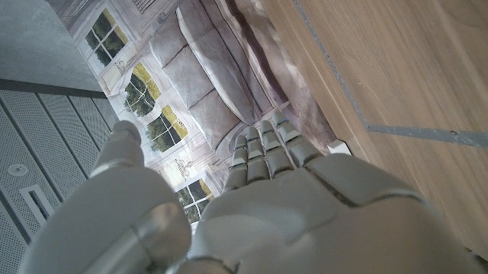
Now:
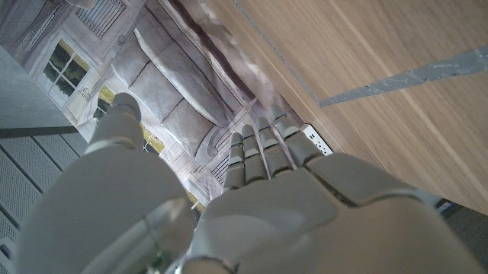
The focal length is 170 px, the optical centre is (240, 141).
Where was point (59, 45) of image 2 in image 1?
[103, 14]
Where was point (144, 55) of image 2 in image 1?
[182, 38]
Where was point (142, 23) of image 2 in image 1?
[186, 3]
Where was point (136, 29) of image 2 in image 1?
[178, 9]
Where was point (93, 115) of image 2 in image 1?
[125, 89]
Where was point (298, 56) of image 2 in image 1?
[359, 72]
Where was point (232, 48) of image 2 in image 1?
[273, 44]
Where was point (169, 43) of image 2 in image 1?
[209, 28]
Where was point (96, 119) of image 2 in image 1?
[127, 94]
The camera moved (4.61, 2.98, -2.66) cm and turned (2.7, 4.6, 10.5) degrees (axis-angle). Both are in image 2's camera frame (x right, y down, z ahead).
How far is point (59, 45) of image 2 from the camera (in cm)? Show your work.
In image 1: (103, 14)
Lens distortion: small, but non-square pixels can throw off triangulation
Depth by eye ≈ 77.3 cm
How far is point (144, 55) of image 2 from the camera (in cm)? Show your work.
In image 1: (182, 38)
Lens distortion: small, but non-square pixels can throw off triangulation
Depth by eye ≈ 67.6 cm
